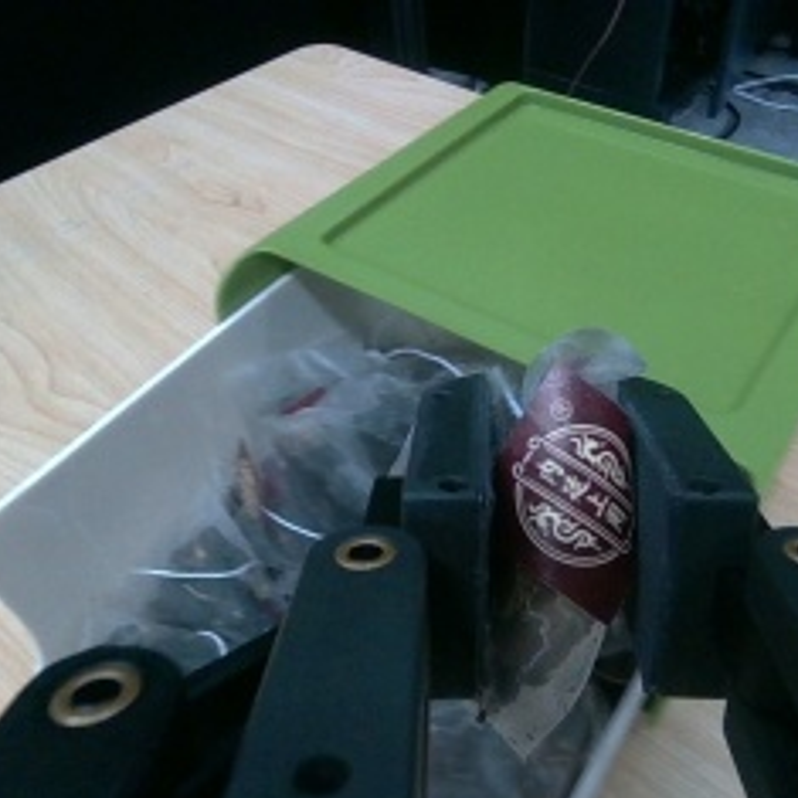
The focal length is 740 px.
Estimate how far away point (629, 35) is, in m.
1.43
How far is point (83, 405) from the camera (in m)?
0.34
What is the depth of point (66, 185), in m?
0.47
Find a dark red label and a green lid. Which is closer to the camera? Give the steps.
Dark red label: pixel (568, 490), depth: about 8.6 cm
Green lid: pixel (561, 215), depth: about 21.0 cm
Depths: 8.6 < 21.0
Closer: dark red label
